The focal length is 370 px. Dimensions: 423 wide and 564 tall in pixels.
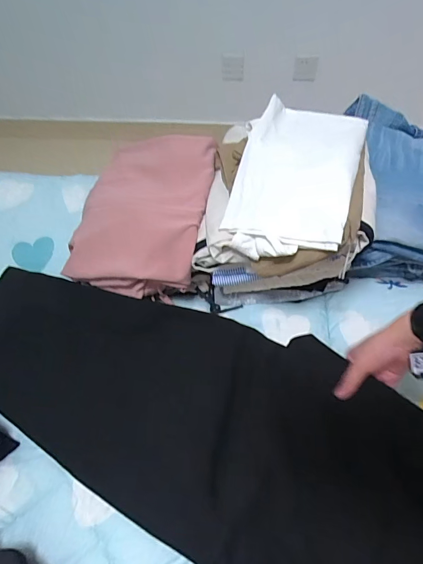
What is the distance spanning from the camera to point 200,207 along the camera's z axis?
63.9cm

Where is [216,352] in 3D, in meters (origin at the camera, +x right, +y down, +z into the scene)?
(0.009, 0.126, 0.653)

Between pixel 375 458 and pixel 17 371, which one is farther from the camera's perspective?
pixel 17 371

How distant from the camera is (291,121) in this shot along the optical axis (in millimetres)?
593

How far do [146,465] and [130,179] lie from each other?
19.96 inches

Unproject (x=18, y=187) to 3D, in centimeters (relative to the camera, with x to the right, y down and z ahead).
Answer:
(-42.1, -20.5, 79.8)

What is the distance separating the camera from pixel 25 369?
0.636 metres

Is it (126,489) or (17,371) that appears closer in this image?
(126,489)

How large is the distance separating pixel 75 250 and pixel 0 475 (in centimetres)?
38.1

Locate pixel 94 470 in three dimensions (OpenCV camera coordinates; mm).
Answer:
(-180, 291, 564)

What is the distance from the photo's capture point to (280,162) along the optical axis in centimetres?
55.1

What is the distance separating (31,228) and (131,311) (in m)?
0.310

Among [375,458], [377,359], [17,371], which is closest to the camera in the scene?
[377,359]

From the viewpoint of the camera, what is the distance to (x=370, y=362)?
0.504 m

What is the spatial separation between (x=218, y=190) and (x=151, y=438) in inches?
17.14

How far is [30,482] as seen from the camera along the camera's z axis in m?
0.573

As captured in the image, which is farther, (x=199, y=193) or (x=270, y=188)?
(x=199, y=193)

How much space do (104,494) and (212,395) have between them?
0.220m

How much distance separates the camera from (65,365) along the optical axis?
64.1 cm

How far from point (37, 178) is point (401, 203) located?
0.756 m

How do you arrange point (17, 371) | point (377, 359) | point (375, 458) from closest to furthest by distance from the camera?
point (377, 359), point (375, 458), point (17, 371)

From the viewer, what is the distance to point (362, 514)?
514 millimetres

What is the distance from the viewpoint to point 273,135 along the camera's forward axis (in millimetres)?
573
